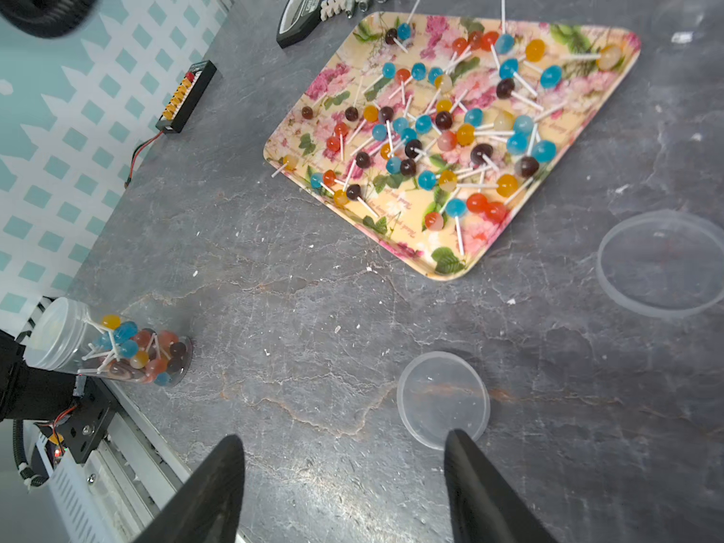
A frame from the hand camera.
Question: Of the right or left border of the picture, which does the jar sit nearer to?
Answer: left

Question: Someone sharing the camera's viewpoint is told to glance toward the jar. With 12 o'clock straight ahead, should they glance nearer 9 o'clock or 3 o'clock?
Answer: 9 o'clock

